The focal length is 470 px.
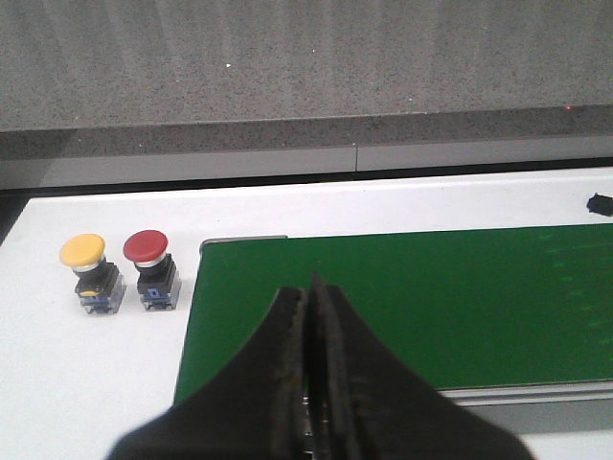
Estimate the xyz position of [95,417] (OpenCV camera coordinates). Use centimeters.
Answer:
(-16.9, 16.6, 37.8)

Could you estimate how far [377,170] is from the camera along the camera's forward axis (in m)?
0.60

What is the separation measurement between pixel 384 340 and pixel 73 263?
270mm

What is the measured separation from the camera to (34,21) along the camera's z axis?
795mm

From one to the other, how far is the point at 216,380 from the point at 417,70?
1.980 feet

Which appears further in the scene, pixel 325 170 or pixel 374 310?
pixel 325 170

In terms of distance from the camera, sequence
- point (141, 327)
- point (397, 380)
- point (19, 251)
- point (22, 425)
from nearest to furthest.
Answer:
point (397, 380)
point (22, 425)
point (141, 327)
point (19, 251)

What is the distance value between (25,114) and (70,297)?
240 millimetres

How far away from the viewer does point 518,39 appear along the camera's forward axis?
683 millimetres

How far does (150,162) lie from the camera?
0.58m

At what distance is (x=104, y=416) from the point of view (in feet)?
1.24

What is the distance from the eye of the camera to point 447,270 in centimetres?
39.3

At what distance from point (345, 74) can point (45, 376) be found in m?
0.47

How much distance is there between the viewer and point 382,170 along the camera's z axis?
60.5 cm

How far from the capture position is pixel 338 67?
0.64 m

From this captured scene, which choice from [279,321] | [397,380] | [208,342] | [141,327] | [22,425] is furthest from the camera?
[141,327]

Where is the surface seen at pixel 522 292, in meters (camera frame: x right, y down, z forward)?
(0.169, 0.066, 0.373)

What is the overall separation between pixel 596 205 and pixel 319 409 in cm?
55.1

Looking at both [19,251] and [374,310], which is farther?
[19,251]

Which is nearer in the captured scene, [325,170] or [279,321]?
[279,321]

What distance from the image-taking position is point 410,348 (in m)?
0.34

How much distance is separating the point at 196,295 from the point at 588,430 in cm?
31.8

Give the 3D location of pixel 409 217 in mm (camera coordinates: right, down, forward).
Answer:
(119, 10, 548)
